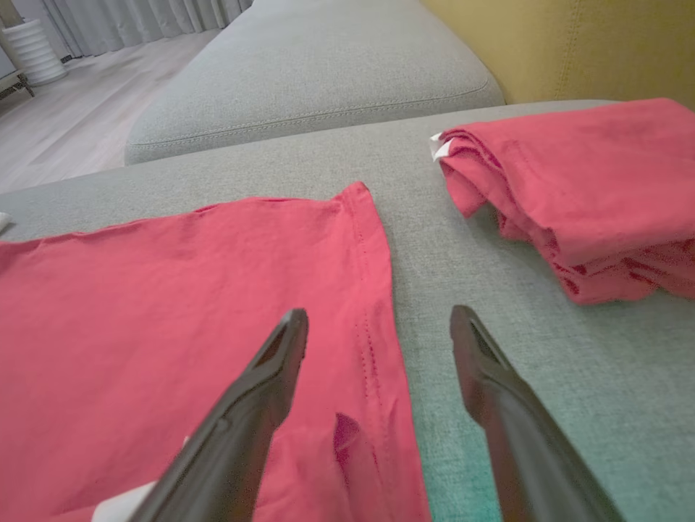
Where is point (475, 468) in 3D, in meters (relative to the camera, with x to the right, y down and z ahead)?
(0.041, 0.067, 0.107)

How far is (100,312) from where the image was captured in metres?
0.177

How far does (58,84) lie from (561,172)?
3392mm

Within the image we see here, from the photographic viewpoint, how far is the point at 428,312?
0.152 m

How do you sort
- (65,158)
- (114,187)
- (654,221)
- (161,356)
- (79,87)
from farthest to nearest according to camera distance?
(79,87) → (65,158) → (114,187) → (161,356) → (654,221)

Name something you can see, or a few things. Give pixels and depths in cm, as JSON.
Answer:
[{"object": "hem", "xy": [378, 286], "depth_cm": 15.6}, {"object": "folded red garment", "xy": [633, 196], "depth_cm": 12.5}]

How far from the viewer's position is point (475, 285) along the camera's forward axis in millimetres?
159

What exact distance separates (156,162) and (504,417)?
1.167 ft

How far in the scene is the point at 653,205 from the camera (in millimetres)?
116

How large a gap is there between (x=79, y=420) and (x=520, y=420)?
0.159 m

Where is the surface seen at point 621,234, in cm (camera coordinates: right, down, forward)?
(9.0, -0.9, 11.0)

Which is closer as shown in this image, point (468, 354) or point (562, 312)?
point (468, 354)

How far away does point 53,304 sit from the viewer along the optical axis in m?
0.186

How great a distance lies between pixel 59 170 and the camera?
1.398 meters

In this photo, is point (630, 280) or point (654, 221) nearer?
point (654, 221)

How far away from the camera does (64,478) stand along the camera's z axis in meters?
0.124

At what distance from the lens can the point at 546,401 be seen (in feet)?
0.387

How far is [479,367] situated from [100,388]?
0.150 metres
